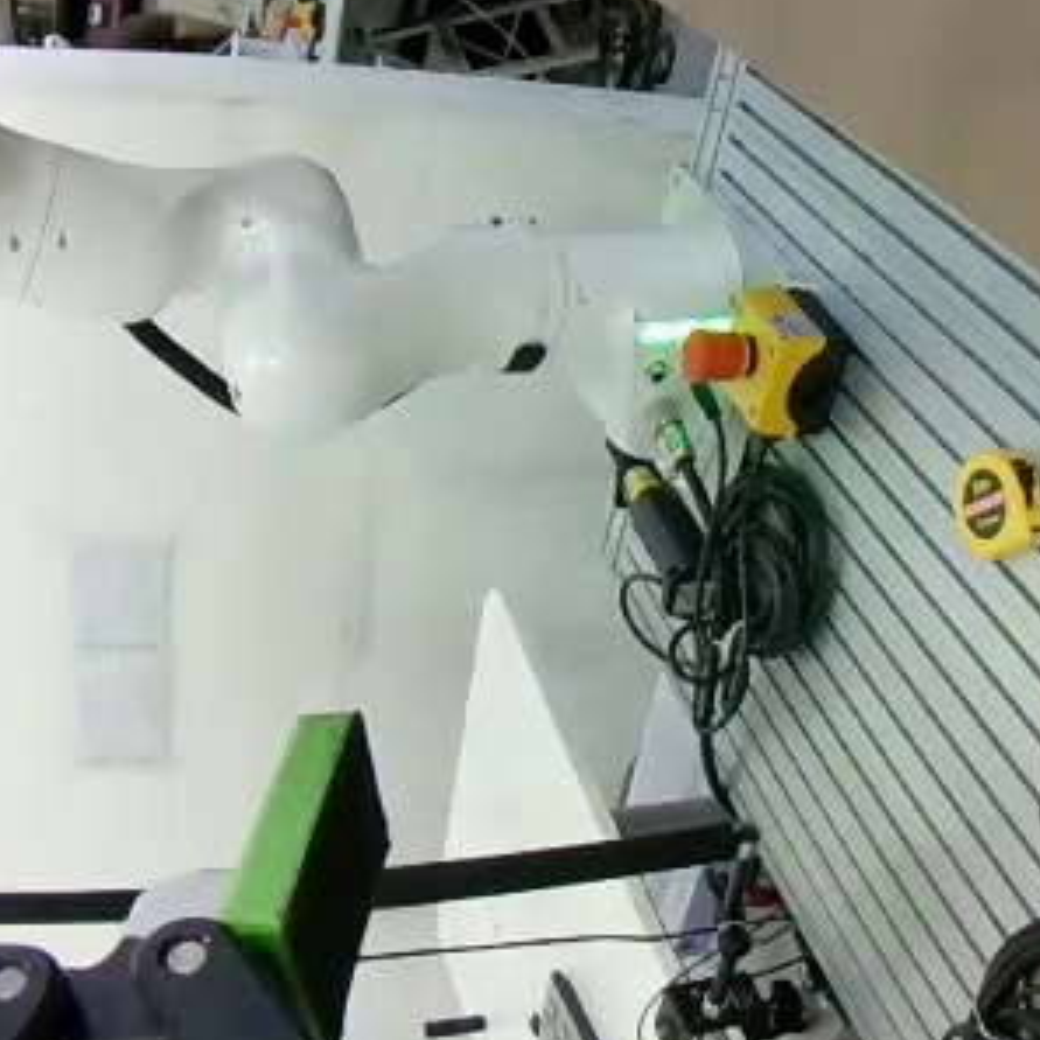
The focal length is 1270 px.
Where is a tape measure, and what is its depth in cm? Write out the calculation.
Location: (1006, 512)
Edge pixels: (984, 453), (1017, 553)
Apparent size = sqrt((1017 - 984)**2 + (553 - 453)**2) = 105 px
Actual size ~ 5.9 cm
Distance = focal length * actual size / apparent size = 1270 * 5.9 / 105 = 71.4 cm
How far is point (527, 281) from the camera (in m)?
0.922
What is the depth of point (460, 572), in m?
2.306
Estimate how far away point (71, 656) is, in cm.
198.4
